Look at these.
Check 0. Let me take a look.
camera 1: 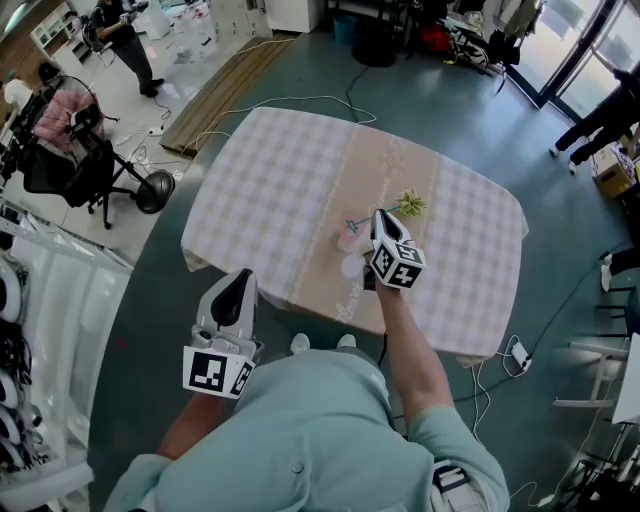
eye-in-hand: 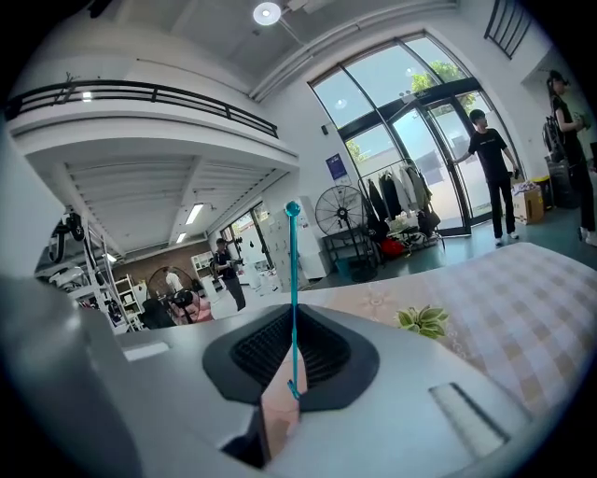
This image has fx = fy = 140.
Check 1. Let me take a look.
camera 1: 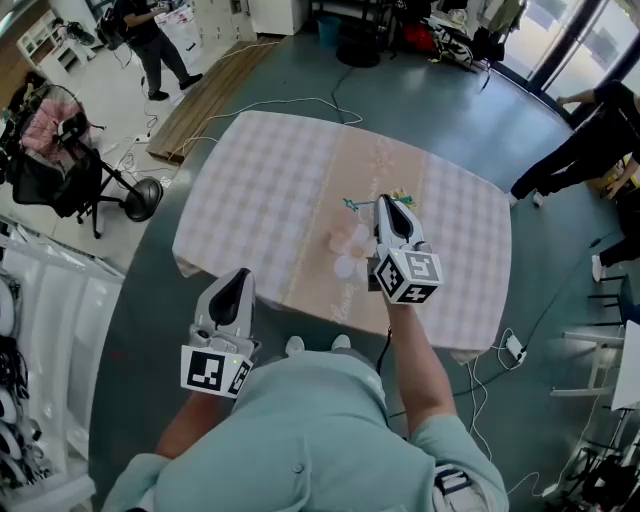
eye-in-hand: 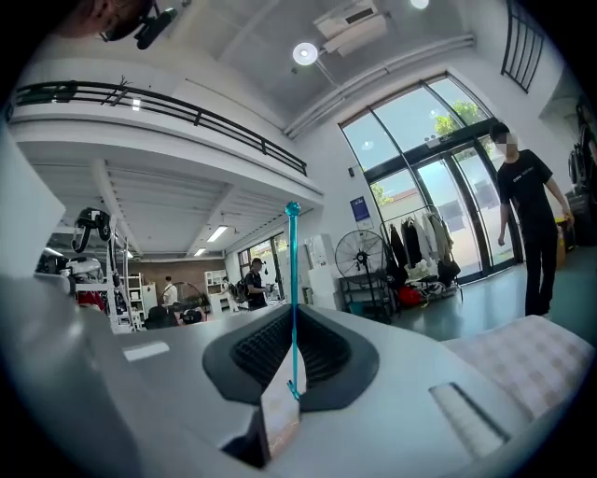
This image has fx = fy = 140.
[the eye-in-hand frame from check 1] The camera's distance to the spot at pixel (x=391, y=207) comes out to 2.47 m.
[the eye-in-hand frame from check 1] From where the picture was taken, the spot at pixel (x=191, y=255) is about 4.85 m away.
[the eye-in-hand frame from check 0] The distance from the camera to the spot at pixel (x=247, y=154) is 1.88 m.
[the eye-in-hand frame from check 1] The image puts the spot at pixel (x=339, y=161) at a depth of 2.95 m.
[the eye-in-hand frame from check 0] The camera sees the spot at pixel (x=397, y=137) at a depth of 2.00 m.
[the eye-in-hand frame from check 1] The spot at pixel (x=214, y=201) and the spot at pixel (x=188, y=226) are 1.43 m apart.
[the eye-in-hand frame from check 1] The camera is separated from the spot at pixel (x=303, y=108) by 3.45 m.
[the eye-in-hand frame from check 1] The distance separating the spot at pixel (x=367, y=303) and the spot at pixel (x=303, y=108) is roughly 5.36 m.
